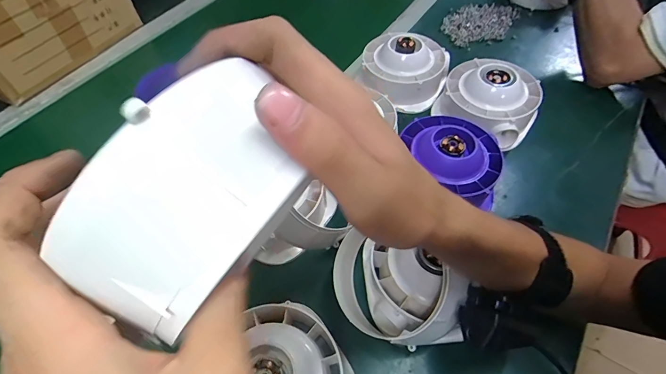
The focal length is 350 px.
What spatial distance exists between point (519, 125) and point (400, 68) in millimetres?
188

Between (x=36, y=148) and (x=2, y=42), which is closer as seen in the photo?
(x=2, y=42)

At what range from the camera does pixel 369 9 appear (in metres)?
1.563

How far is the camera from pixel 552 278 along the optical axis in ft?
0.870

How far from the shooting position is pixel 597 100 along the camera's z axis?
0.553 m

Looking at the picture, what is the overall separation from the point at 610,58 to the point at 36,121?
3.073 ft

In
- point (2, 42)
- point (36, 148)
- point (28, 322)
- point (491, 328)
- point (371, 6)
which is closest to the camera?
point (28, 322)

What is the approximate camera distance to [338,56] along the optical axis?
6.054 ft

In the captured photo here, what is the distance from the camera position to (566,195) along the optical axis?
46.9 cm

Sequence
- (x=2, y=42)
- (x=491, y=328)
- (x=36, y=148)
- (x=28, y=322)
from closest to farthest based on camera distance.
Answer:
(x=28, y=322) < (x=491, y=328) < (x=2, y=42) < (x=36, y=148)

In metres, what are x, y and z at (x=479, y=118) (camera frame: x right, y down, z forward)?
(0.199, -0.094, 0.479)

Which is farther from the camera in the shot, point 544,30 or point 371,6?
point 371,6

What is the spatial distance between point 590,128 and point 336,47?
57.78 inches

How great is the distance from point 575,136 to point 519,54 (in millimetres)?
190

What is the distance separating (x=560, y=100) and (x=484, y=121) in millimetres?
165

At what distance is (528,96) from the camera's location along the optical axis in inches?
19.43

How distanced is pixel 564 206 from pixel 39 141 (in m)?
0.871

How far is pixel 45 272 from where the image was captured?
0.110m

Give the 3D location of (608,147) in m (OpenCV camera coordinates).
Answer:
(0.388, -0.055, 0.499)

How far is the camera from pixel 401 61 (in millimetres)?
535

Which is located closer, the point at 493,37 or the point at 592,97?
the point at 592,97

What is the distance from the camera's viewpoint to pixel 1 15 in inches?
20.48

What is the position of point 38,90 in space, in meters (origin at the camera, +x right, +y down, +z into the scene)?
(-0.513, -0.169, 0.607)
